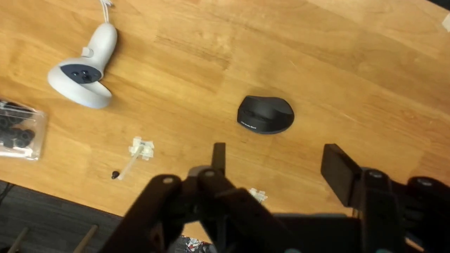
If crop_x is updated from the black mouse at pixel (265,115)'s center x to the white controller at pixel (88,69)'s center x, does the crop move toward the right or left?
left
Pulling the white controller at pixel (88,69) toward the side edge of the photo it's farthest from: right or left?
right
